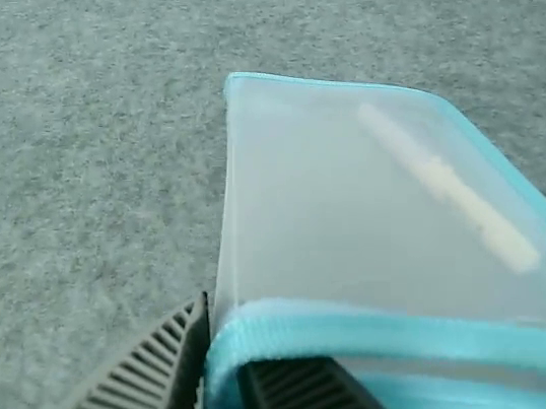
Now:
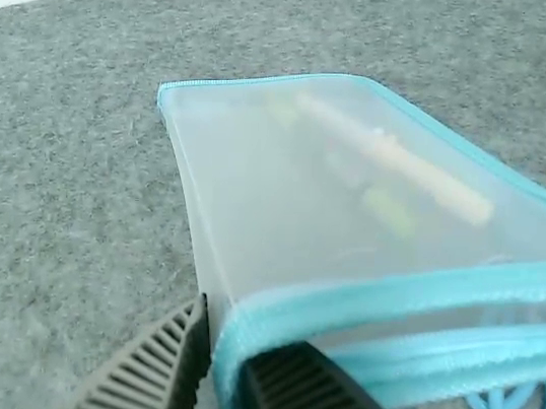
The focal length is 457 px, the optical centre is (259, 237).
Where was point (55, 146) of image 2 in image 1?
[125, 126]
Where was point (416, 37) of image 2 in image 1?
[492, 38]
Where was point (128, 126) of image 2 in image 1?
[196, 111]
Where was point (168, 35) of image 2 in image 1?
[240, 21]
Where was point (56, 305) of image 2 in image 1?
[122, 282]
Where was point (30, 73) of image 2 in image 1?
[104, 51]
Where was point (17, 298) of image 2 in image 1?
[86, 271]
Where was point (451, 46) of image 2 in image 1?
[528, 51]
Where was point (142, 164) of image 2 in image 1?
[209, 150]
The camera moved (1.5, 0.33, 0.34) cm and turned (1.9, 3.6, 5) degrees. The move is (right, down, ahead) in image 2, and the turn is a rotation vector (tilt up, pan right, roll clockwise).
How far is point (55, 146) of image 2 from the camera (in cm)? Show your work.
In image 1: (125, 126)
Lens distortion: small
Corrected for the turn = (125, 126) rotated by (-1.9, -3.6, -5) degrees = (86, 153)
Parallax in x = 86 - 55 = 31 px
Pixels from centre = 86 - 259 = -173 px
Depth = (focal length × move right - pixels from centre × move ahead) / parallax = (457 × 1.5 - (-173) × 0.34) / 31 = (685.5 - (-58.82)) / 31 = 744.32 / 31 = 24.0 cm
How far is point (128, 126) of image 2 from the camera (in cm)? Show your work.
In image 1: (196, 111)
Lens distortion: small
Corrected for the turn = (196, 111) rotated by (-1.9, -3.6, -5) degrees = (157, 133)
Parallax in x = 157 - 128 = 29 px
Pixels from centre = 157 - 259 = -102 px
Depth = (focal length × move right - pixels from centre × move ahead) / parallax = (457 × 1.5 - (-102) × 0.34) / 29 = (685.5 - (-34.68)) / 29 = 720.18 / 29 = 24.8 cm
